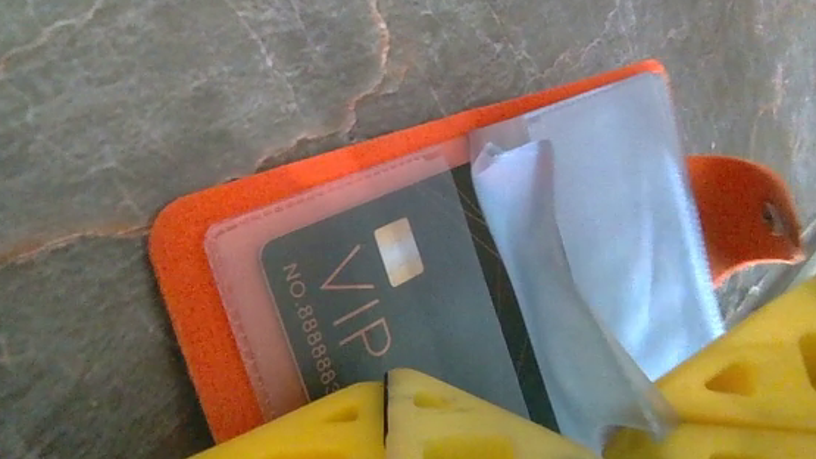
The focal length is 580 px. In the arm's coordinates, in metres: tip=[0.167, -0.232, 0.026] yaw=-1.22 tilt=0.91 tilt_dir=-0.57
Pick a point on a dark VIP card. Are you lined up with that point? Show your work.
Dark VIP card: pixel (410, 306)
Where the gripper would land, going straight down: (329, 383)
Error right in the image ≈ 0.012 m
Error up in the image ≈ 0.014 m
Image right, in the arm's axes = (cos(yaw), sin(yaw)) = (cos(-1.22), sin(-1.22)) = (0.344, -0.939)
Image up, in the arm's axes = (-sin(yaw), cos(yaw)) = (0.939, 0.344)
Move = error right × image right + error up × image up = 0.012 × (0.344, -0.939) + 0.014 × (0.939, 0.344) = (0.017, -0.006) m
Target = tip + move = (0.167, -0.232) + (0.017, -0.006) = (0.184, -0.238) m
Length of the move = √(0.017² + (-0.006)²) = 0.018 m
Lined up (within 0.02 m)? 0.018 < 0.02, so yes
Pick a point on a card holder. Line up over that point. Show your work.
Card holder: pixel (202, 278)
Where the gripper would land, going straight down: (329, 383)
Error right in the image ≈ -0.026 m
Error up in the image ≈ 0.021 m
Image right, in the arm's axes = (cos(yaw), sin(yaw)) = (cos(-1.22), sin(-1.22)) = (0.344, -0.939)
Image up, in the arm's axes = (-sin(yaw), cos(yaw)) = (0.939, 0.344)
Move = error right × image right + error up × image up = -0.026 × (0.344, -0.939) + 0.021 × (0.939, 0.344) = (0.011, 0.032) m
Target = tip + move = (0.167, -0.232) + (0.011, 0.032) = (0.178, -0.200) m
Length of the move = √(0.011² + 0.032²) = 0.034 m
Lined up to begin with (within 0.02 m)? 0.034 ≥ 0.02, so no
